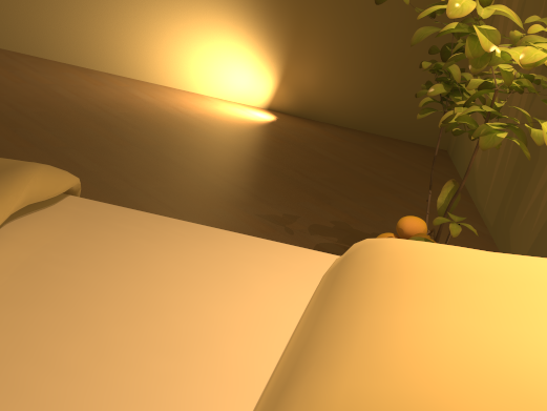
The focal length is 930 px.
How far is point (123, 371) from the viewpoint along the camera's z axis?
1114 millimetres

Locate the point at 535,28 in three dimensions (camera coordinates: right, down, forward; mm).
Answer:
(450, -302, 1575)

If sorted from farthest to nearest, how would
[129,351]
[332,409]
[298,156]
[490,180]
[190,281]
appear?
[298,156], [490,180], [190,281], [129,351], [332,409]

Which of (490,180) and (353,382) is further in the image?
(490,180)

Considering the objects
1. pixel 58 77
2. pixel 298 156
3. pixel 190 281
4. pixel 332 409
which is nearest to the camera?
pixel 332 409

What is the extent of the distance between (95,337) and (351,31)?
10.9 feet

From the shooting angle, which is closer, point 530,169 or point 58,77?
point 530,169

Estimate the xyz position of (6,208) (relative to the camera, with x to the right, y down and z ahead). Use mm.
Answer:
(-382, 4, 1341)

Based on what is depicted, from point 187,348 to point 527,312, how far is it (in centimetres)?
42

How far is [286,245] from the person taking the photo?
5.35 feet

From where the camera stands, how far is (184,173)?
10.5ft

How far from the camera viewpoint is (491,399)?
2.96 ft

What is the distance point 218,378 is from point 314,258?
491mm

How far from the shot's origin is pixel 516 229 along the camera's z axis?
9.85ft

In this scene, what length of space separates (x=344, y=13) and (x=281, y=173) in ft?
3.85

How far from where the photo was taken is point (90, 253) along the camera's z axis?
4.64ft

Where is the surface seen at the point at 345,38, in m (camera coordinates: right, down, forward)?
(0.34, -0.78, 4.31)

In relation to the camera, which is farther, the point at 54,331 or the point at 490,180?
the point at 490,180

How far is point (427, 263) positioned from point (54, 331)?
485mm

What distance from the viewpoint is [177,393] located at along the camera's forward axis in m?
1.09

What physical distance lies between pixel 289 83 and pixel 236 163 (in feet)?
3.47

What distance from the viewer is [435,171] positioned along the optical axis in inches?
157

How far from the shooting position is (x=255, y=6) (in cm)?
429
